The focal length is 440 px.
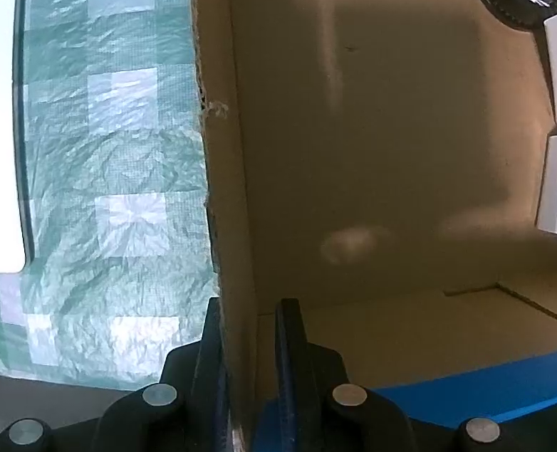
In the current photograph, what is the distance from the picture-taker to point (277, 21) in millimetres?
189

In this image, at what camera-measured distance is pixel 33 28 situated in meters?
0.184

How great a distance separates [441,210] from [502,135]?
53 millimetres

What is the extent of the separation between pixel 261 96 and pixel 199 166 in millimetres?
44

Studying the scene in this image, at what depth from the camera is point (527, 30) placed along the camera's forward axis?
0.625 feet

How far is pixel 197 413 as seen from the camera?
80 mm

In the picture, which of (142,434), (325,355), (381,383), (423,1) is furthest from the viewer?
(423,1)

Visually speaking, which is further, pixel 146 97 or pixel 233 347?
pixel 146 97

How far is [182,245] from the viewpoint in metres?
0.203

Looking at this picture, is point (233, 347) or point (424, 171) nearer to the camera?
point (233, 347)

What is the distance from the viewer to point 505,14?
0.607 ft

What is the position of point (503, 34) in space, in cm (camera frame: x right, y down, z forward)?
(12.2, -9.9, 19.5)

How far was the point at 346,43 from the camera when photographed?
0.630 feet

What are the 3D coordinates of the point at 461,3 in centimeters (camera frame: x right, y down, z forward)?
(9.7, -11.3, 19.2)

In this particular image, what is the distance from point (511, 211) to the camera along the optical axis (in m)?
0.207

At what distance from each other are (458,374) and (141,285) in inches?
5.83

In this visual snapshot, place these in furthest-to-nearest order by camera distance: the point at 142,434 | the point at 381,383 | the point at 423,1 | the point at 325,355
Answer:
the point at 423,1
the point at 381,383
the point at 325,355
the point at 142,434

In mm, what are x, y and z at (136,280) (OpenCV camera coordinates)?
(-69, 27, 204)

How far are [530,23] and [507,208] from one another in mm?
98

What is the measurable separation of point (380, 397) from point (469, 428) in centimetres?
1.9

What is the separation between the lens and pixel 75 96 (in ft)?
0.625

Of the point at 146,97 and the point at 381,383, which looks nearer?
the point at 381,383

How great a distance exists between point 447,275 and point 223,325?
150 millimetres
